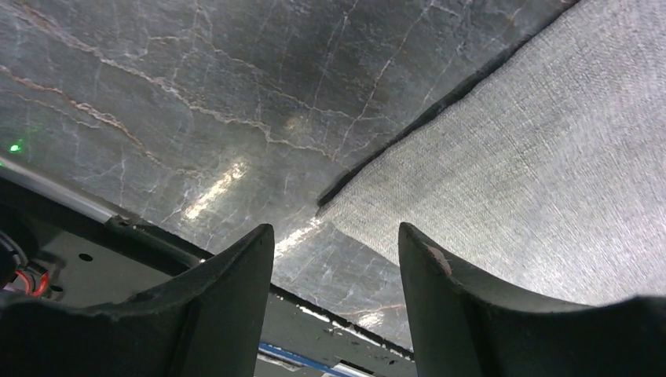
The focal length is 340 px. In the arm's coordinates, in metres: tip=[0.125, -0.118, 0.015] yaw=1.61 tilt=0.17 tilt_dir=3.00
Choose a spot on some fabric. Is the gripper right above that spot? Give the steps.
Fabric: at (525, 178)
Where the gripper would land: (333, 212)
Error right in the picture ~ 0.084 m
Error up in the picture ~ 0.019 m
Picture right, in the arm's axes = (cos(yaw), sin(yaw)) = (cos(1.61), sin(1.61)) = (-0.039, 0.999)
Picture up, in the arm's axes = (-sin(yaw), cos(yaw)) = (-0.999, -0.039)
Move = error right * picture right + error up * picture up = 0.084 * (-0.039, 0.999) + 0.019 * (-0.999, -0.039) = (-0.022, 0.083) m
New position = tip + move = (0.125, -0.118) + (-0.022, 0.083) = (0.103, -0.035) m
Length of the move = sqrt((-0.022)**2 + 0.083**2) = 0.086 m
Lined up (within 0.02 m)? 0.086 >= 0.02, so no
